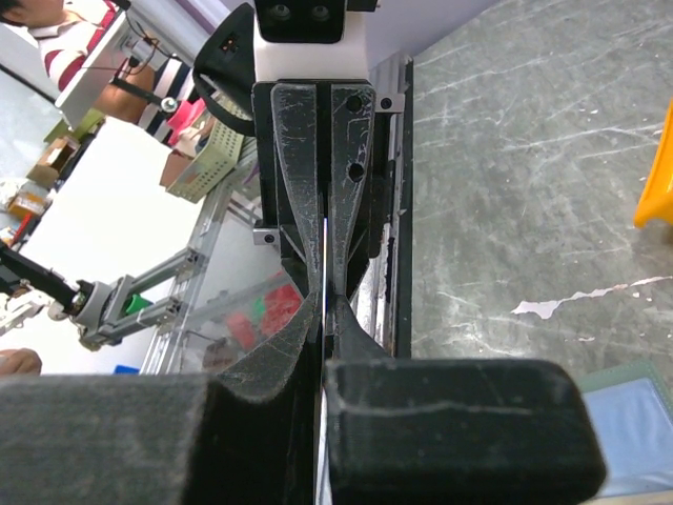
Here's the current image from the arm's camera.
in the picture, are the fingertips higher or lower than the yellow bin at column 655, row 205 Lower
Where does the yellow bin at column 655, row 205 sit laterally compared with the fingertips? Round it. Right by 0.21 metres
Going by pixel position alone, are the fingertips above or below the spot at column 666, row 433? Above
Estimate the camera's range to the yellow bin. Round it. 0.28 metres
